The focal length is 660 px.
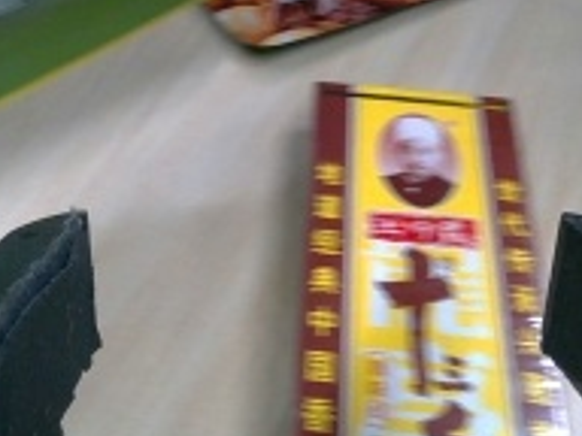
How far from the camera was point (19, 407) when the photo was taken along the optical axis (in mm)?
67

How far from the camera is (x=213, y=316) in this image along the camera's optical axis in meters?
0.176

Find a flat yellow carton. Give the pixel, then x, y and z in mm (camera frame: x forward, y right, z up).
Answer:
(425, 316), at (153, 31, -23)

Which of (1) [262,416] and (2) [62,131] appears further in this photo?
(2) [62,131]

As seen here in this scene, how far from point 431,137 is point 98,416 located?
0.376 feet

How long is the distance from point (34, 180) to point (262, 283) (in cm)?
7.7

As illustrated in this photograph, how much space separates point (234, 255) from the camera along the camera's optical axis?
0.187m

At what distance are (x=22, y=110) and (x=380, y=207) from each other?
0.404 ft

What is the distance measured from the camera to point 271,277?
0.184 metres

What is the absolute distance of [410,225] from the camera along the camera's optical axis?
16.8 centimetres

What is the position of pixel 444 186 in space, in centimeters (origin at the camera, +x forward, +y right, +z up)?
(17.6, 4.0, 0.8)

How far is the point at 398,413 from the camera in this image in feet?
0.459

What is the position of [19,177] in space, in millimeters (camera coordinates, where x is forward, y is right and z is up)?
(197, -83, 12)

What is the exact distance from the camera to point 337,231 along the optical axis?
165 mm

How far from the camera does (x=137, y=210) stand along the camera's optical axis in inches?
7.60

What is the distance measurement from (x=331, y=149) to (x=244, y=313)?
5.0 centimetres

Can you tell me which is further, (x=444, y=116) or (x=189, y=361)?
(x=444, y=116)

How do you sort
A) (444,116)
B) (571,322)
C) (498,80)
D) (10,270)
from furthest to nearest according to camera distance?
(498,80), (444,116), (571,322), (10,270)
